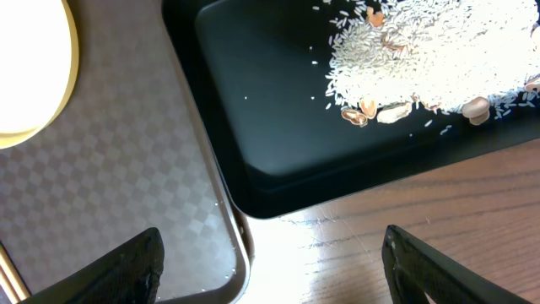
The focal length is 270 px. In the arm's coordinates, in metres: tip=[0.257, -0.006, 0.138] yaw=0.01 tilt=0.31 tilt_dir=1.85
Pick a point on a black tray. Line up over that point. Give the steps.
Black tray: pixel (299, 159)
Going straight down, the gripper lands at: (282, 169)
Offset right in the picture ≈ 0.014 m
Offset up in the picture ≈ 0.010 m
Picture right, in the arm's axes = (cos(yaw), sin(yaw)) = (cos(0.01), sin(0.01)) = (1.000, 0.010)
Picture up, in the arm's axes = (-sin(yaw), cos(yaw)) = (-0.010, 1.000)
Move = offset right × picture right + offset up × picture up = 0.014 × (1.000, 0.010) + 0.010 × (-0.010, 1.000) = (0.014, 0.010) m
New position = tip + move = (0.257, -0.006) + (0.014, 0.010) = (0.271, 0.004) m
Length of the move = √(0.014² + 0.010²) = 0.017 m
Lined up to begin with (within 0.02 m)? 0.017 < 0.02, so yes
